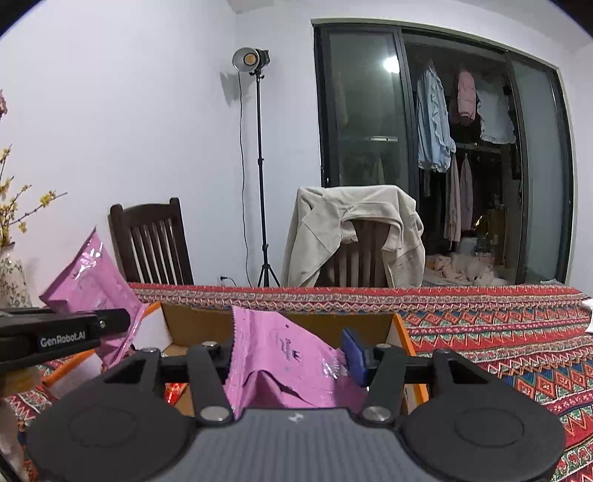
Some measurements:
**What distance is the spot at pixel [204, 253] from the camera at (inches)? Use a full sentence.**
In camera coordinates, the spot at pixel [204, 253] has a depth of 54.8 in.

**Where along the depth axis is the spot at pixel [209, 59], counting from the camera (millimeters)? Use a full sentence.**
Seen from the camera, the spot at pixel [209, 59] lies at a depth of 1267 mm.

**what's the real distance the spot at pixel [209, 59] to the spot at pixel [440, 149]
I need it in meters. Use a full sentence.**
The Euclidean distance from the spot at pixel [209, 59] to the spot at pixel [440, 149] measures 1.990 m.

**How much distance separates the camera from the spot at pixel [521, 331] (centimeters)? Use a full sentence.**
From where the picture was taken, the spot at pixel [521, 331] is about 34.2 cm away.

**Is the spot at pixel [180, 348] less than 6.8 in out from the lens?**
no

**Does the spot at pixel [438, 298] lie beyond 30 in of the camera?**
no

